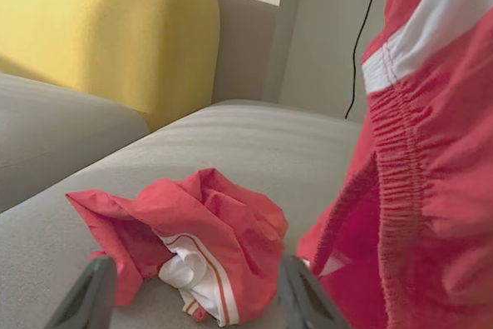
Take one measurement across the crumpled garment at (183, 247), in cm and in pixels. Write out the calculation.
True span ≈ 13.1 cm
Edges: (172, 179), (196, 319)
Span in the image = √((196 − 172)² + (319 − 179)²) = 142 px
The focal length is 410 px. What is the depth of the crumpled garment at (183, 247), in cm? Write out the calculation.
Distance from the camera = focal length × true span ÷ span in the image = 410 × 13.1 ÷ 142 = 37.8 cm
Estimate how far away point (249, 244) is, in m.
0.385
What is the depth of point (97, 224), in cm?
39.0
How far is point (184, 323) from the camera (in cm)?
38.0
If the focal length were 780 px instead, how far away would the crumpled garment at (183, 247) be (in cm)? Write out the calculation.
Distance from the camera = focal length × true span ÷ span in the image = 780 × 13.1 ÷ 142 = 72.0 cm
